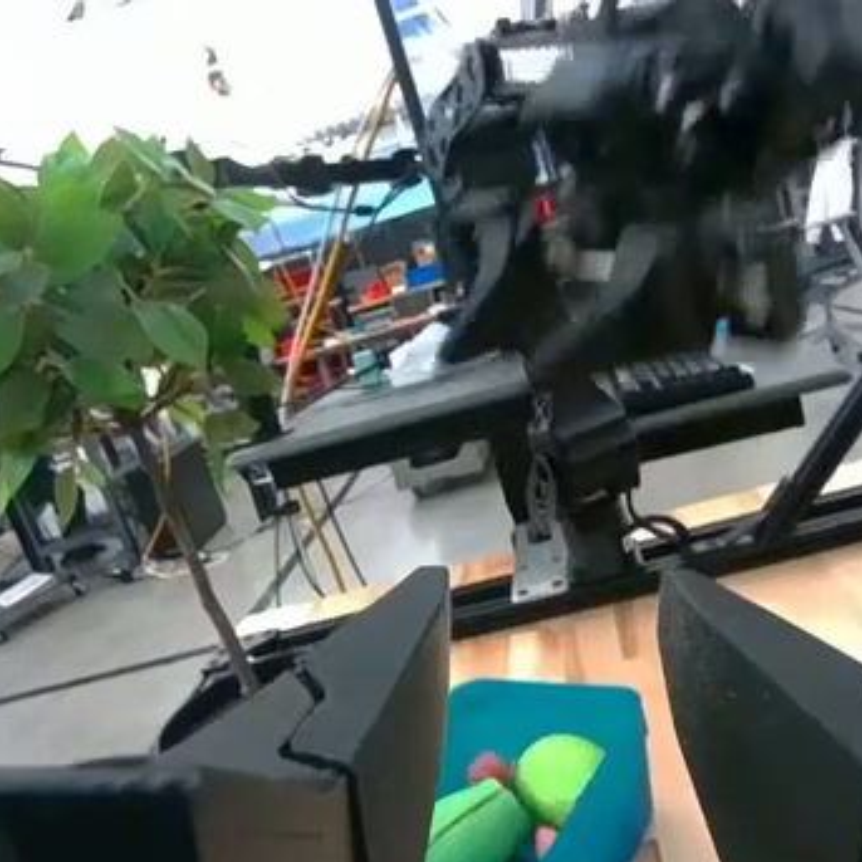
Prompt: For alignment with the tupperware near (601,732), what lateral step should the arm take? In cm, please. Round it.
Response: 6 right

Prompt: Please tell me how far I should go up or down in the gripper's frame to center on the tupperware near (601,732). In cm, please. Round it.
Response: 25 down

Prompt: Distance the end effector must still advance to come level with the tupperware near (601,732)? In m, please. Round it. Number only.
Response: 0.29

